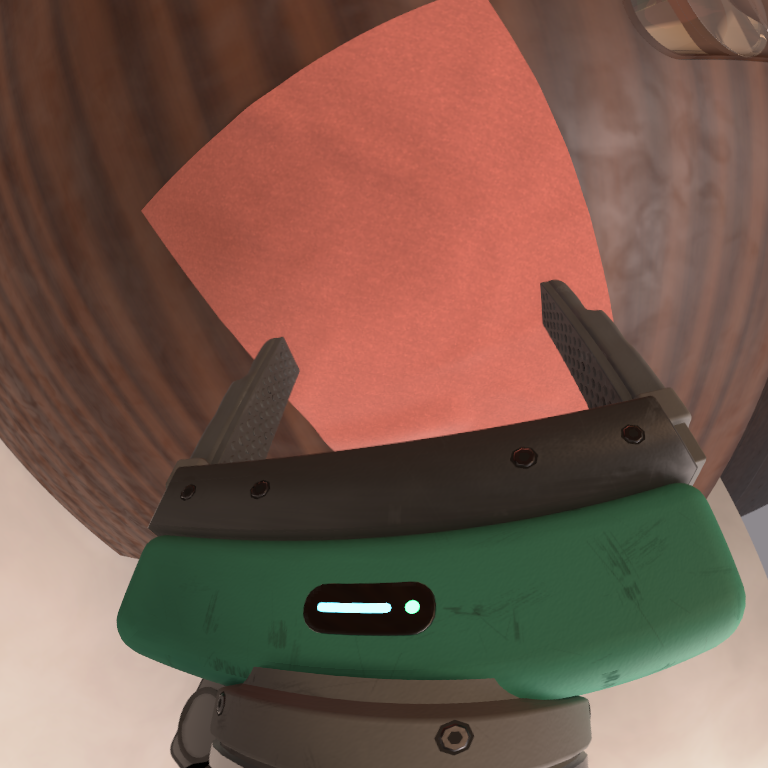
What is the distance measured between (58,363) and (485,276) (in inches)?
15.77

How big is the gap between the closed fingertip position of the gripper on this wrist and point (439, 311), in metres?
0.075

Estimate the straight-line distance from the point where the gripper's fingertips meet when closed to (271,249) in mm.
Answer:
108

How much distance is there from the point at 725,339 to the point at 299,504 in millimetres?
336

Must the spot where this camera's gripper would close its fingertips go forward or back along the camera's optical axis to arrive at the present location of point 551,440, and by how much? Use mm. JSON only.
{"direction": "back", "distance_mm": 92}

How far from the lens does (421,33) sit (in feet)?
0.393

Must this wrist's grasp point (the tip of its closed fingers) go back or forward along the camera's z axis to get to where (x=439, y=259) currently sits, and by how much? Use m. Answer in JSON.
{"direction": "forward", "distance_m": 0.048}

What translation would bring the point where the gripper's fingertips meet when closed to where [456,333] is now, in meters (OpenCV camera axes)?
(0.035, -0.009, 0.077)

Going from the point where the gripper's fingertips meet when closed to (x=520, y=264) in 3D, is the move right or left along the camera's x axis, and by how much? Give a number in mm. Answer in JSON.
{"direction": "right", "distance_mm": 69}

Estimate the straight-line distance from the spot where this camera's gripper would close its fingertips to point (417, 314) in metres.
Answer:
0.074

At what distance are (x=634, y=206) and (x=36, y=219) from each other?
43.1 centimetres

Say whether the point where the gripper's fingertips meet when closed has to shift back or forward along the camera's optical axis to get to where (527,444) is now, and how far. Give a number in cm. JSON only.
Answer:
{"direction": "back", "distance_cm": 9.1}

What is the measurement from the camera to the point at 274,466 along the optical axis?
0.072 meters

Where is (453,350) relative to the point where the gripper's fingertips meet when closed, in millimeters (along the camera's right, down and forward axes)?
(34, 2, 85)

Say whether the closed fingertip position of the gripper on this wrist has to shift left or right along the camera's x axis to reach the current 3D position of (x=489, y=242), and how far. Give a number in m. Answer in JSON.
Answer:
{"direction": "right", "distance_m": 0.048}

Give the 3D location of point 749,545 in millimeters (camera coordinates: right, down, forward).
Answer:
(1383, 611, 775)

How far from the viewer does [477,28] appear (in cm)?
11.5

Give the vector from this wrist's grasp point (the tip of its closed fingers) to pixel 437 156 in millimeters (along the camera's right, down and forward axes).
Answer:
(16, -94, 12)

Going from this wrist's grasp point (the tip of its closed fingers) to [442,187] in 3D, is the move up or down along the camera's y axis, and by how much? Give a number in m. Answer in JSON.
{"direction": "up", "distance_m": 0.080}

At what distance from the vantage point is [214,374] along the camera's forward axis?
0.860ft
